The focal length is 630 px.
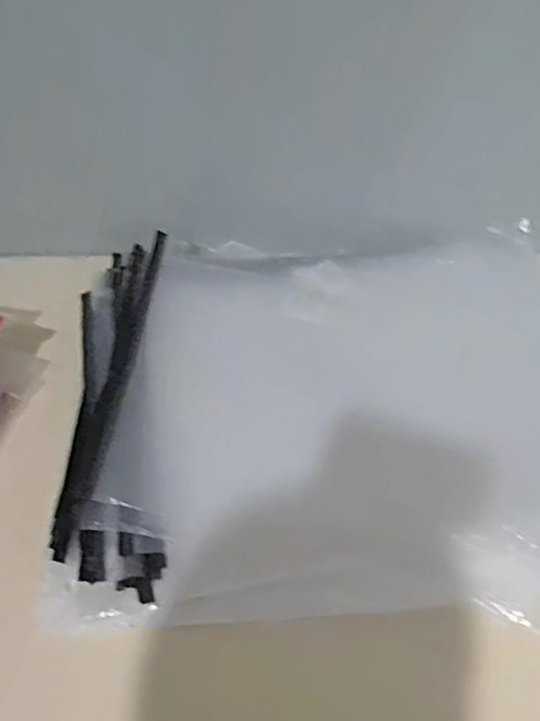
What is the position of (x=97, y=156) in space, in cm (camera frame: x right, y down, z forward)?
(-18.8, -22.1, 75.0)

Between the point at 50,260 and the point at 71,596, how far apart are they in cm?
44.7

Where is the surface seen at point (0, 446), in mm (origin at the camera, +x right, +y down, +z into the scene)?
(-230, 75, 560)

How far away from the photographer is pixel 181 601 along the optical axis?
17.80 inches

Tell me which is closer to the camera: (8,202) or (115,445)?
(115,445)

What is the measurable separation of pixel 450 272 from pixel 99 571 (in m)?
0.410

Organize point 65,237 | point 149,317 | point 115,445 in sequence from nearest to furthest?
1. point 115,445
2. point 149,317
3. point 65,237

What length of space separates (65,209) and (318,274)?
32.3 centimetres

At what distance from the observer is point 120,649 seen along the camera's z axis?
1.431ft

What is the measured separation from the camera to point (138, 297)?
0.599 m

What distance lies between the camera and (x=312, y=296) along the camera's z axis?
1.991 ft

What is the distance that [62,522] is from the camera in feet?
1.582

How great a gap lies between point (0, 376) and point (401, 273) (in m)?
0.372

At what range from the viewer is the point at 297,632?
44.1cm

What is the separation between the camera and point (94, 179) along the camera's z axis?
76.7 centimetres

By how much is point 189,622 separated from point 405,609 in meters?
0.157

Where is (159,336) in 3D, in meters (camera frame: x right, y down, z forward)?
(-0.096, -0.019, 0.574)

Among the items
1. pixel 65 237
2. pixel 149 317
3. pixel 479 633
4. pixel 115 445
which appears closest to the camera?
pixel 479 633

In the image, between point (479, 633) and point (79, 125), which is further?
point (79, 125)

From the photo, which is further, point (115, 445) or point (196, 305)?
point (196, 305)

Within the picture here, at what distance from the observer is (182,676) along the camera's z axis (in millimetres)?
429

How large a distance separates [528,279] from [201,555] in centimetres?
39.3

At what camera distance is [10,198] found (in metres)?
0.704
